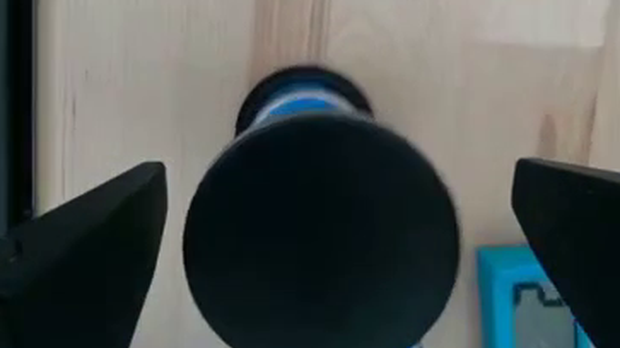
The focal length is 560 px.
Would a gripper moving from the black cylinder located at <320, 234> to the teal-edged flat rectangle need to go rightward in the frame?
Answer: yes
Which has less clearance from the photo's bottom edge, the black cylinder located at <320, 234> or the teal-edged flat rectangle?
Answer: the teal-edged flat rectangle
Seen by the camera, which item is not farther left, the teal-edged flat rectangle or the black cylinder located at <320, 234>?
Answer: the teal-edged flat rectangle
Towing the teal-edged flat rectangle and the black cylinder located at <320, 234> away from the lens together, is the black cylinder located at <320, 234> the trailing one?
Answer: yes
